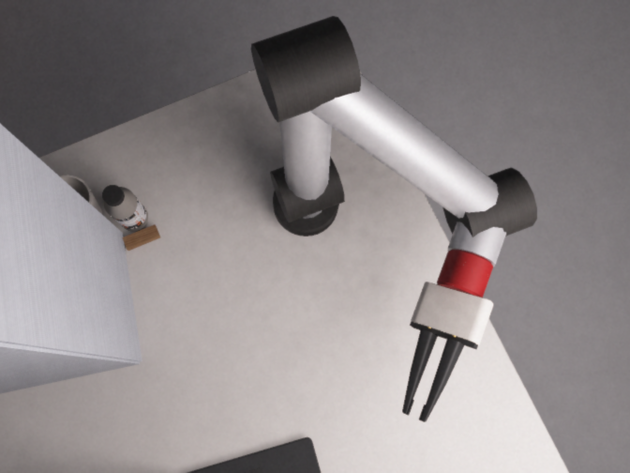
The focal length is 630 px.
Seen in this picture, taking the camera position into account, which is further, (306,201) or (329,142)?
(306,201)

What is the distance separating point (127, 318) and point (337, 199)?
0.37m

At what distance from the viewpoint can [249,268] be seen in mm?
1040

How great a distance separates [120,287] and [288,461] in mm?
368

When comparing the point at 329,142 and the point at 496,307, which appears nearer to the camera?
the point at 329,142

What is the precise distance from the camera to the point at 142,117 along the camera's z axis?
1093mm

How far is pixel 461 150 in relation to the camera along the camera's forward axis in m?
2.09

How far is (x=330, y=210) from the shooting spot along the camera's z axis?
1.03 meters

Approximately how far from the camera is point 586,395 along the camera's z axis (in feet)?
6.32

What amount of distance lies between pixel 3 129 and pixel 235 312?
1.660 feet

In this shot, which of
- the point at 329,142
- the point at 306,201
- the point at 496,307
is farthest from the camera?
the point at 496,307

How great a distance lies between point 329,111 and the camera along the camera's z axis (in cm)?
66.4

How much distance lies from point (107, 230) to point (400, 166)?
469mm

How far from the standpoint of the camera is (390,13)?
2194 mm

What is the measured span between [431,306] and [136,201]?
1.566 feet

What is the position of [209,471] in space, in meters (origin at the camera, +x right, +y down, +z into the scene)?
(-0.160, 0.357, 0.956)

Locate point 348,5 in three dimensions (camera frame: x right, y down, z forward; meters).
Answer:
(0.115, -0.802, 2.196)

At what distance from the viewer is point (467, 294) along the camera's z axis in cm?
80.1

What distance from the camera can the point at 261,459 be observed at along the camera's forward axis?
0.96 metres

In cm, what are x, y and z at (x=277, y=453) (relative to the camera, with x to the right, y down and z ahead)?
(-5.7, 33.2, 96.5)

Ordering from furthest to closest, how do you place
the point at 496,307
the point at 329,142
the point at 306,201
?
the point at 496,307 → the point at 306,201 → the point at 329,142

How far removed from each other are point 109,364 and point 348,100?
51.5cm
